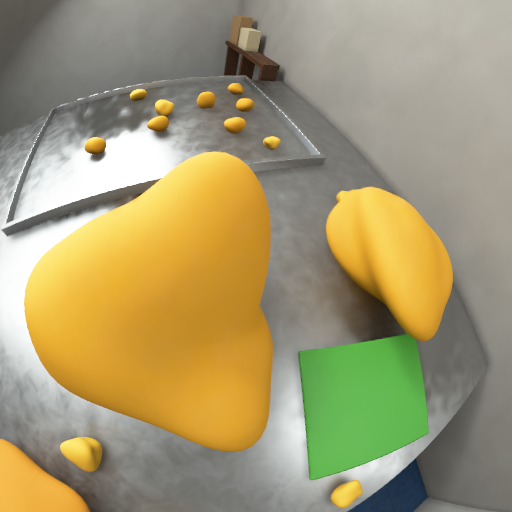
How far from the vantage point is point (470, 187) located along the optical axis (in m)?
0.608

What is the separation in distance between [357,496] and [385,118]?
4.441 feet

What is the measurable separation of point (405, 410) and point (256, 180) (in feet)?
2.346

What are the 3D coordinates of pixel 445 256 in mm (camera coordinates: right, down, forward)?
(580, 2, 581)

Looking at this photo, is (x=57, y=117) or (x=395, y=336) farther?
(x=57, y=117)

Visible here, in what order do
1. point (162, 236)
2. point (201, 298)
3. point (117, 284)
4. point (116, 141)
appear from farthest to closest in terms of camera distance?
point (116, 141) → point (201, 298) → point (162, 236) → point (117, 284)

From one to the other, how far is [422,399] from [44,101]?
3.483 metres

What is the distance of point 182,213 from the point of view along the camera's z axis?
34.5cm

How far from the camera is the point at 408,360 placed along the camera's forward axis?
56.3cm

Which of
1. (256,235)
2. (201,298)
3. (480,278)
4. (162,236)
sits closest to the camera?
(162,236)

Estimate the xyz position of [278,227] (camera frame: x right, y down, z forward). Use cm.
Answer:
(6.9, -8.7, 73.2)

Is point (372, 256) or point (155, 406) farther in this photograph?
point (372, 256)

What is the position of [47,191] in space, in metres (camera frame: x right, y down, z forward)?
(-0.779, -0.241, 0.643)

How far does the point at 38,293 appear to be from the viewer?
0.785 ft

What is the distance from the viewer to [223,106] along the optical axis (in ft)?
3.510

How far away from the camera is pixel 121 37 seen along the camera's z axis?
4.418 feet

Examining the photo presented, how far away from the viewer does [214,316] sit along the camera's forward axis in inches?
14.25

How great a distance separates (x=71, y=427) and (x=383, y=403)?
30.92 inches

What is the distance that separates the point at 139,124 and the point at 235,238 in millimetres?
917

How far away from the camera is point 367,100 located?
910 millimetres

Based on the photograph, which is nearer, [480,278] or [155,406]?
[155,406]

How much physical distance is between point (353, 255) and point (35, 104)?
309.9 cm

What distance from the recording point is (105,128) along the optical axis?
86.3 centimetres
